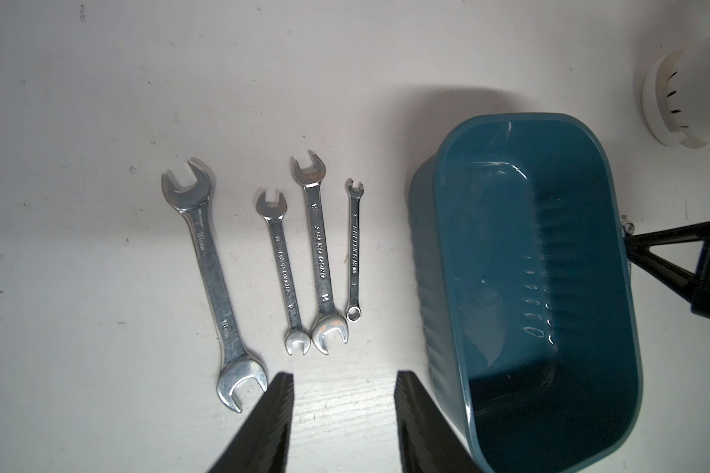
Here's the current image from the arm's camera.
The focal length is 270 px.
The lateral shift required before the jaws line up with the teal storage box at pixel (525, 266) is 0.177 m right.
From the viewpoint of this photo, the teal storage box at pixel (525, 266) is 0.265 m away.
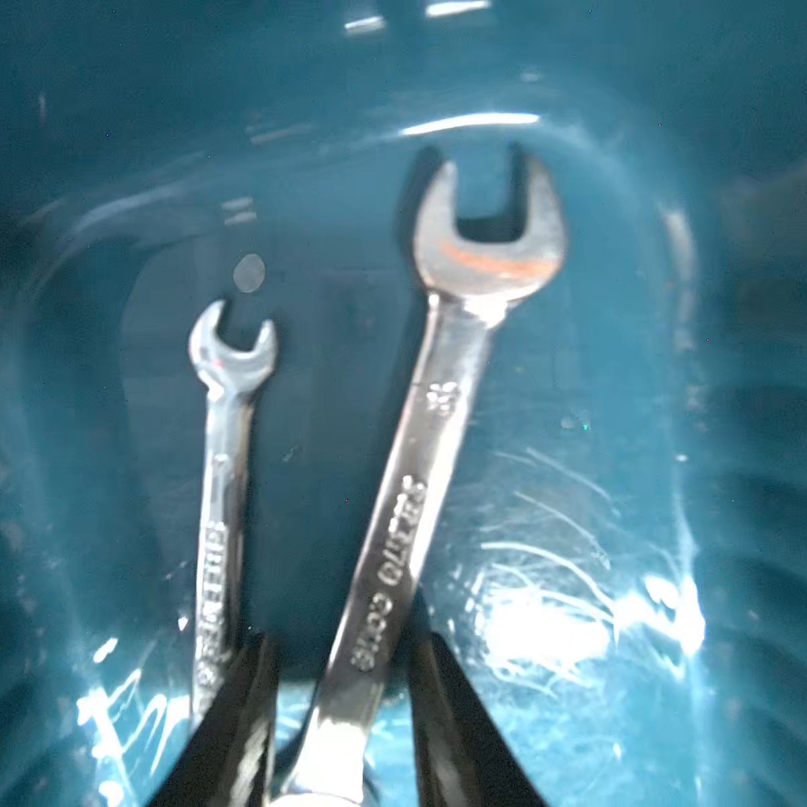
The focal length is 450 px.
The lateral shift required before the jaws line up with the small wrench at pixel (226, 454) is 0.025 m left.
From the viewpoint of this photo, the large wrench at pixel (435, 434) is 0.086 m away.
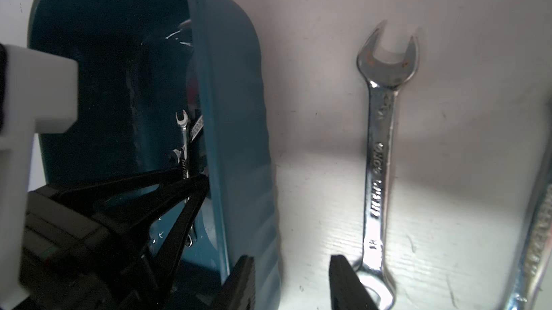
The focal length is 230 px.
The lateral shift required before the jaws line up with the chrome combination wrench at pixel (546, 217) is 0.112 m right.
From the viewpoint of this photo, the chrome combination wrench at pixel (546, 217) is 0.098 m away.
